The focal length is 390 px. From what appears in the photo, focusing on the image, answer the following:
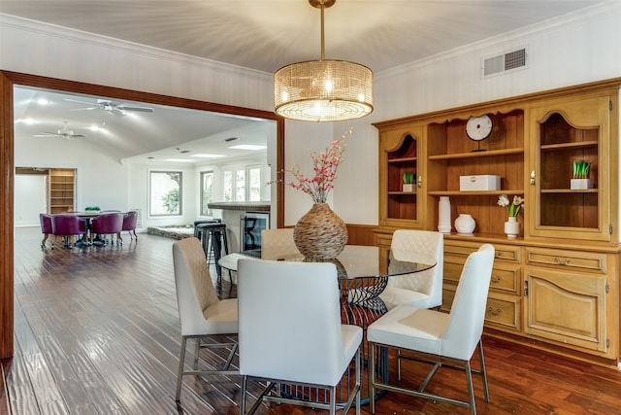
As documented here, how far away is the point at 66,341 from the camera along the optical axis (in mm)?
3268

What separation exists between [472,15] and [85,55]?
3.14 meters

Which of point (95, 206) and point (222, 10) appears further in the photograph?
point (95, 206)

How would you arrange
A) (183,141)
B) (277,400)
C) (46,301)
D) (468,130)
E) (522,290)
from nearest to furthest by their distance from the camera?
(277,400) → (522,290) → (468,130) → (46,301) → (183,141)

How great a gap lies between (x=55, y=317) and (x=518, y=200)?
14.9 ft

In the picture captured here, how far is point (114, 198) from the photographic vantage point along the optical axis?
12.2 meters

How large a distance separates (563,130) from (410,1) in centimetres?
166

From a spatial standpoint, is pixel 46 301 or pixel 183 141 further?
pixel 183 141

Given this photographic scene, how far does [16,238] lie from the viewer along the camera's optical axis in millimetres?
10422

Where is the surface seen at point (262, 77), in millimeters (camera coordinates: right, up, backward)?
(-533, 1444, -4348)

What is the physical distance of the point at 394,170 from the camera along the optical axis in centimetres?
436

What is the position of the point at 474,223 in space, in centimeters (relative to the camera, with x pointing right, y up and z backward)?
(158, -15, -375)

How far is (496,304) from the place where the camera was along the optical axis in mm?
3285

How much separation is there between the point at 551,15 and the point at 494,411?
2.86m

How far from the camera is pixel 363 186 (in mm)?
4656

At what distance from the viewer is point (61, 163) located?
11.6 meters

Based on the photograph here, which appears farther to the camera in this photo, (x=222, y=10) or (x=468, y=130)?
(x=468, y=130)

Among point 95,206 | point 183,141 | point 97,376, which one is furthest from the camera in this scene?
point 95,206

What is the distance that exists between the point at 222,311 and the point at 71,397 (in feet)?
3.35

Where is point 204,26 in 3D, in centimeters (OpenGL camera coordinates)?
(-85, 145, -315)

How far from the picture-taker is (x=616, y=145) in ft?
8.98

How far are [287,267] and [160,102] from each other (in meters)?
2.65

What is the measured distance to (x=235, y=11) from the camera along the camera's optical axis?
2.87 meters
